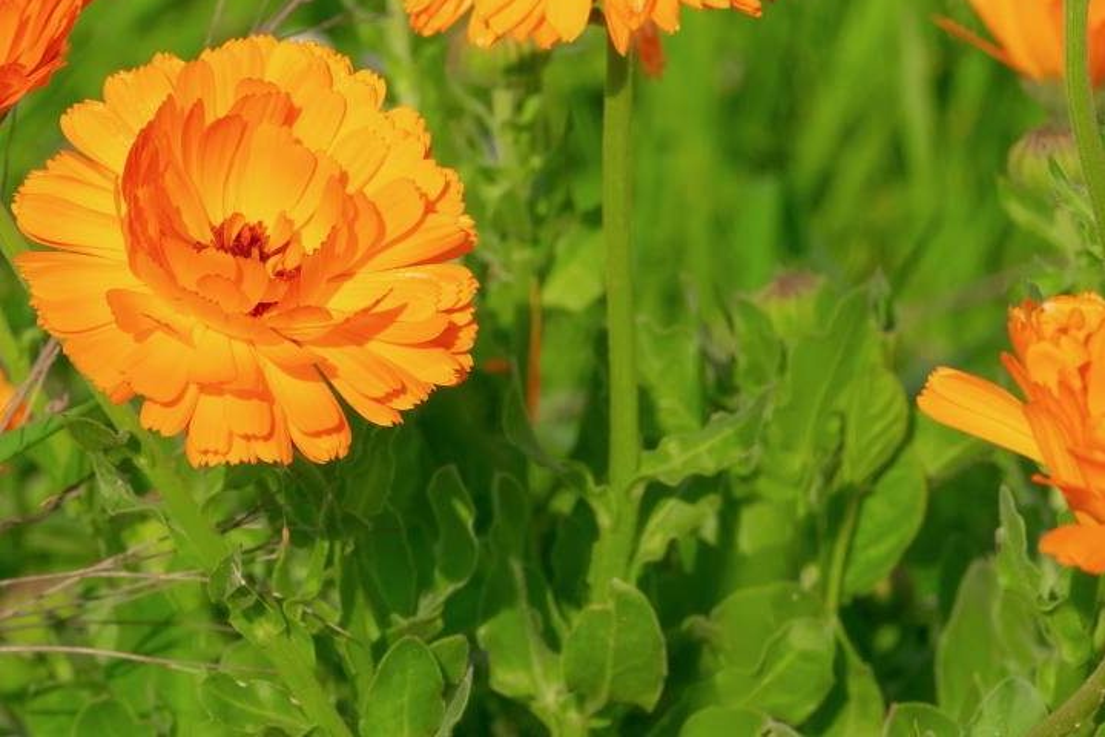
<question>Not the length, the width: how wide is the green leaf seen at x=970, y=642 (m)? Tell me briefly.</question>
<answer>Maybe 0.010 m.</answer>
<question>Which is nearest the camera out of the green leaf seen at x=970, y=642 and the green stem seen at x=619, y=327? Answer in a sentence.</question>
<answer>That's the green stem.</answer>
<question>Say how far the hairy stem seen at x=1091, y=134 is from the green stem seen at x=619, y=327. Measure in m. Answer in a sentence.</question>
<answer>They're about 0.070 m apart.</answer>
